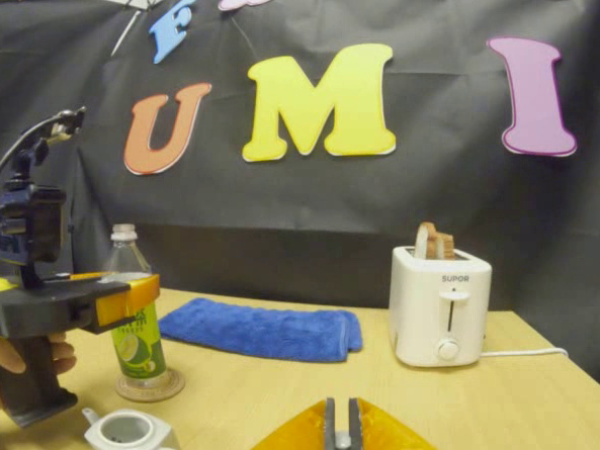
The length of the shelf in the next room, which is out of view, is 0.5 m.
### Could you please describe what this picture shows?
A light wooden table holds a white toaster with bread in it, a folded blue towel, a bottle on a coaster and a small white pot, with a hand-held gripper at the left and colourful letters on a black backdrop behind.

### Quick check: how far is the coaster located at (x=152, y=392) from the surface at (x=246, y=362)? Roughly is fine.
15 cm

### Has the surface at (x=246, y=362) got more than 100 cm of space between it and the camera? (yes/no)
no

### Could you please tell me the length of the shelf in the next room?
The shelf in the next room is 0.5 m long.

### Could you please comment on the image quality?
Bright, but slightly soft.

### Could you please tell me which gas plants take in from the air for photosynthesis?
Plants take in carbon dioxide for photosynthesis.

